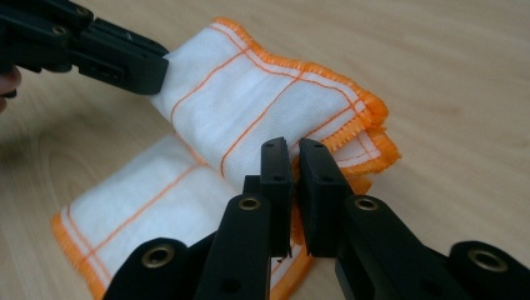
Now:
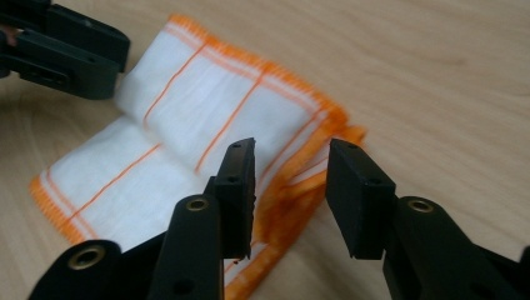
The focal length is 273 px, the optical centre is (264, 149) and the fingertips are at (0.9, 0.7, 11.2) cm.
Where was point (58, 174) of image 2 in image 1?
[77, 211]
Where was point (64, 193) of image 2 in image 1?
[82, 231]
